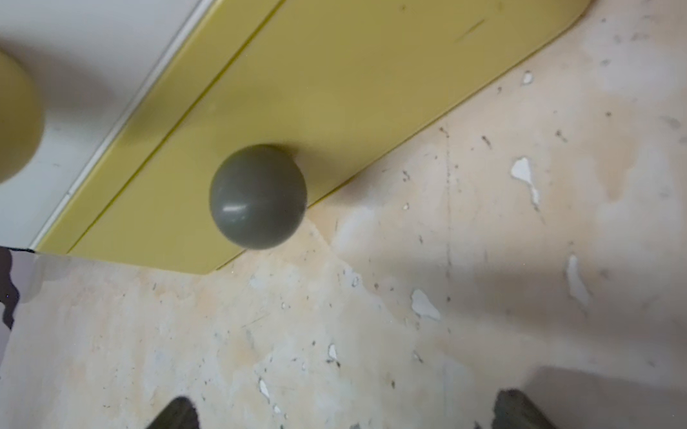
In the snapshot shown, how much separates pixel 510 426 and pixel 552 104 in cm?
7.1

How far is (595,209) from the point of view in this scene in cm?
9.6

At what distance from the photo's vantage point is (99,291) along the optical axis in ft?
1.163

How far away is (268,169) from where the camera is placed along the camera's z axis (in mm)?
123

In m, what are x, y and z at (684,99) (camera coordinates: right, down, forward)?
(0.071, -0.022, 0.087)

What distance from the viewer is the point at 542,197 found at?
10.6 centimetres

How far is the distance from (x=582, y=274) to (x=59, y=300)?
49.0cm

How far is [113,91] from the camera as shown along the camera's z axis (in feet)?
0.340

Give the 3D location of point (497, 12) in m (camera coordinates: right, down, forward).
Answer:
(0.036, -0.044, 0.097)

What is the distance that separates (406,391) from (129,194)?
103 millimetres

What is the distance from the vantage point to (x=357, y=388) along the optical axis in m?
0.137

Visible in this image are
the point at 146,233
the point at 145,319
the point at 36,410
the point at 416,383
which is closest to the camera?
the point at 416,383

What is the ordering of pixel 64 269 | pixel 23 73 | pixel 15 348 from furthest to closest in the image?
pixel 15 348 > pixel 64 269 > pixel 23 73

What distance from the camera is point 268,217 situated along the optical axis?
12.3cm

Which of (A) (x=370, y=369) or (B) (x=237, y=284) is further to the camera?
(B) (x=237, y=284)

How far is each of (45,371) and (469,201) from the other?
44.9 cm

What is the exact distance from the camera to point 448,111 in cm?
13.1

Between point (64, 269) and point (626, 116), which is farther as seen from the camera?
point (64, 269)

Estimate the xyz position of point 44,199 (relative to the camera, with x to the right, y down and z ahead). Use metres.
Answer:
(-0.096, -0.005, 0.140)

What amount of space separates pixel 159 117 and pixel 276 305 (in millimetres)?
89

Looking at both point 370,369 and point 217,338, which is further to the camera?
point 217,338

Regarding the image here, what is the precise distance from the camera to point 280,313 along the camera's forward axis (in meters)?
0.174
